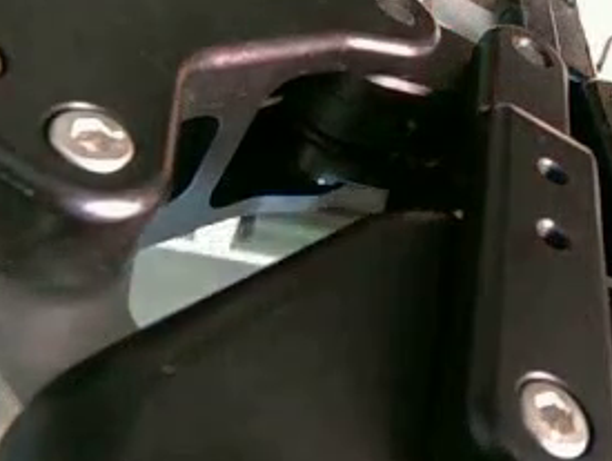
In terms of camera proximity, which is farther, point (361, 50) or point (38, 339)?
point (361, 50)

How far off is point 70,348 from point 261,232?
0.580 ft

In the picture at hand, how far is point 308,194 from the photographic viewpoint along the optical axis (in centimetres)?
11.6

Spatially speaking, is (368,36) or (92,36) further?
(368,36)

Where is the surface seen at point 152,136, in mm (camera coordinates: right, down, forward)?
(-13, -8, 80)

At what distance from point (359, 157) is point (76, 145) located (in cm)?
4.9

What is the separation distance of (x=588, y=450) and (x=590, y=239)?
2.8 cm

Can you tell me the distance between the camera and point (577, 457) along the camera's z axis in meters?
0.065

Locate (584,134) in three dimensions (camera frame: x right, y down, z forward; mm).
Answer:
(39, -13, 120)

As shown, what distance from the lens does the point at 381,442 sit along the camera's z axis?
69mm

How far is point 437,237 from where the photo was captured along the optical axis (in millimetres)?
90

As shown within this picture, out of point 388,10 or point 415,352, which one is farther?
point 388,10

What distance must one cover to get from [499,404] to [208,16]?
54mm

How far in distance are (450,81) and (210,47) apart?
3.8cm

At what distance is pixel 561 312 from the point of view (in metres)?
0.077

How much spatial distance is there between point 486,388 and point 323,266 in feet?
0.070

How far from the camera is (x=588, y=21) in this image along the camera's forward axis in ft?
0.614

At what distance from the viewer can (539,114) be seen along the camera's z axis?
0.356ft

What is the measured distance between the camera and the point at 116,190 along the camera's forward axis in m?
0.075

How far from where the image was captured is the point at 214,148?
104mm

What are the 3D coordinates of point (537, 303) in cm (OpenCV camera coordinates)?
(2.0, 0.7, 7.6)
